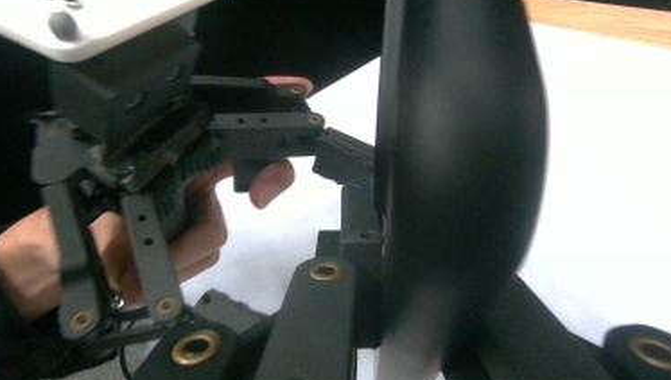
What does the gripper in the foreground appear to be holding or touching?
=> A smooth, black, curved object
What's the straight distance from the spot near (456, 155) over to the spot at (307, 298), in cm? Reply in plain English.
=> Measured in 3D, the distance from the spot near (456, 155) to the spot at (307, 298) is 3.8 cm.
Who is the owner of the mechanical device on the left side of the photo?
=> The photo does not show who owns the device.
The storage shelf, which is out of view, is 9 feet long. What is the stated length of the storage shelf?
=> 9 feet
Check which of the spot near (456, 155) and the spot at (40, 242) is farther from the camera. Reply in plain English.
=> For the spot near (456, 155) versus the spot at (40, 242), the deeper object is the spot at (40, 242).
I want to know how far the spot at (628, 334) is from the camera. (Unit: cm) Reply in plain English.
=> The range from the camera to the spot at (628, 334) is 5.8 cm.
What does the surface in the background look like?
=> The background surface is plain and white, with a wood-coloured area beyond it at the upper right.
